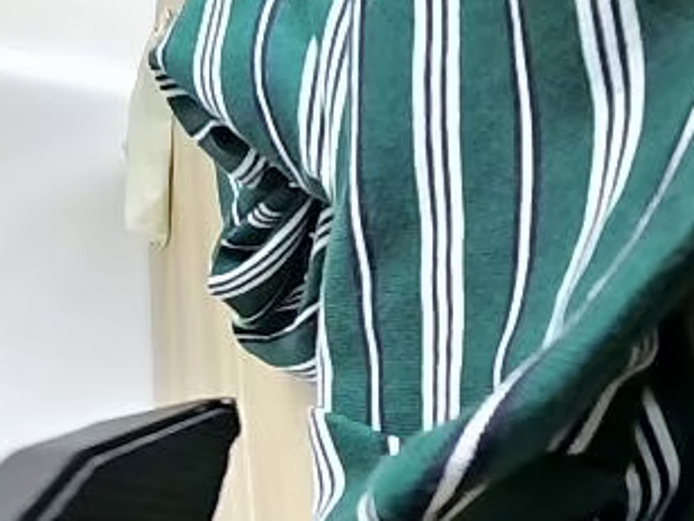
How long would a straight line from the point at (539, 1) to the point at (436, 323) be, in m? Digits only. 0.055
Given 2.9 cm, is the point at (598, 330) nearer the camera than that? no
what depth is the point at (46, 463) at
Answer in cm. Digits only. 7.2
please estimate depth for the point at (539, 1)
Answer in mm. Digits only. 100
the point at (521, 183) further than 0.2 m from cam no
